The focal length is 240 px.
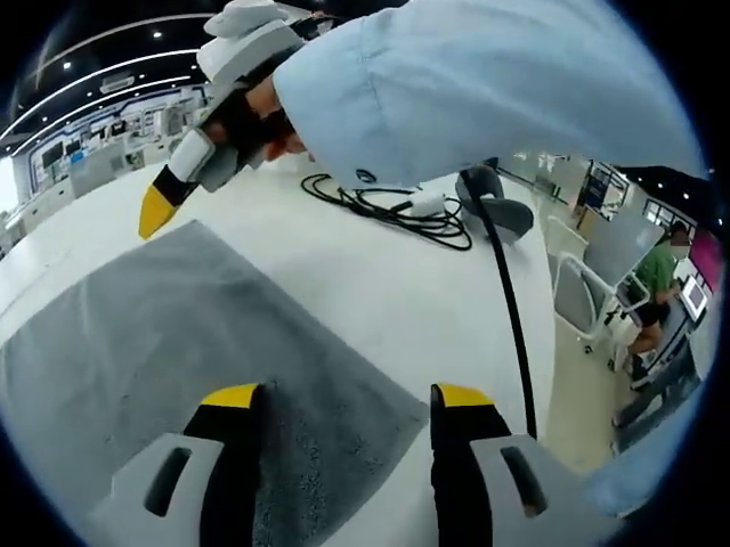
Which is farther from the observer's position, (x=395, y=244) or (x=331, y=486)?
(x=395, y=244)

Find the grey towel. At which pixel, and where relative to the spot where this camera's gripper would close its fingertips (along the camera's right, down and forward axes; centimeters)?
[160,331], offset (-14.8, -1.0, 1.3)

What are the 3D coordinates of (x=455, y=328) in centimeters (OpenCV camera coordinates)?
(8.4, 4.2, 19.0)

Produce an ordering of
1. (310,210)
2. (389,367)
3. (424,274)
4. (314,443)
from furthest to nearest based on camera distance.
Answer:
(310,210) → (424,274) → (389,367) → (314,443)

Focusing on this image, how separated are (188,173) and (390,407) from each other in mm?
187

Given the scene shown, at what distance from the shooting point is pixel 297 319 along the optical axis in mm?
174

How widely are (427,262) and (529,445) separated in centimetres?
22.9

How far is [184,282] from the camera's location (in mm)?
183

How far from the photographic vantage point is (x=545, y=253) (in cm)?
36.0

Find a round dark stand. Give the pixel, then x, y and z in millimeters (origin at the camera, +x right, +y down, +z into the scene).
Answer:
[496,211], at (203, -98, 299)

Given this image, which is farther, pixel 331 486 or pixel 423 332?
pixel 423 332

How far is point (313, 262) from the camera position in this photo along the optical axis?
234 millimetres

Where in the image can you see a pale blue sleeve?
[479, 91]

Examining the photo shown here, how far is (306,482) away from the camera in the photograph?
0.289ft

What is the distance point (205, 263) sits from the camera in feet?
0.680

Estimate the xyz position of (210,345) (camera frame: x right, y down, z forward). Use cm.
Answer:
(-10.0, 4.6, 14.1)

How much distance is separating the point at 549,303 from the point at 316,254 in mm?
295

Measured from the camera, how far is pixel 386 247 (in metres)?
0.277

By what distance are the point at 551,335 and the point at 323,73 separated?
29.7cm

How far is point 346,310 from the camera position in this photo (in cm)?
19.1
